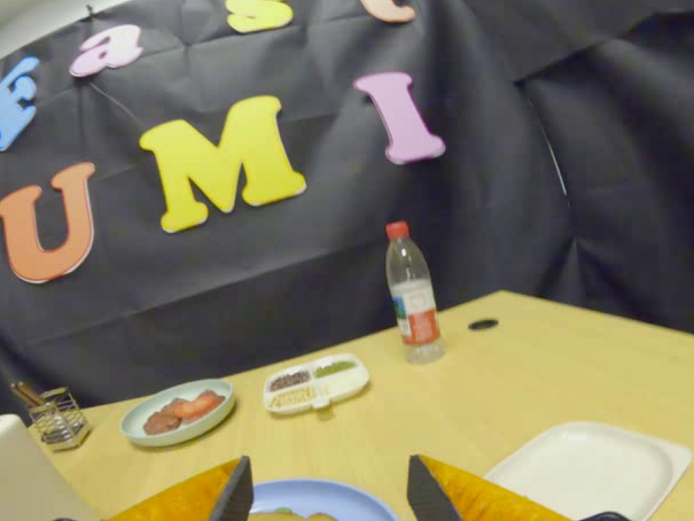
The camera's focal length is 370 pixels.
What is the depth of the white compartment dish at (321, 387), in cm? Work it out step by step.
True size ≈ 16.7 cm
Edges: (263, 400), (366, 369)
Size in the image = √((366 − 263)² + (400 − 369)²) = 108 px
Depth = focal length × true size ÷ size in the image = 370 × 16.7 ÷ 108 = 57.2 cm
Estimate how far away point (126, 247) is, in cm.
76.9
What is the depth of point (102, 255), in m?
0.754
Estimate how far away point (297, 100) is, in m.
0.816
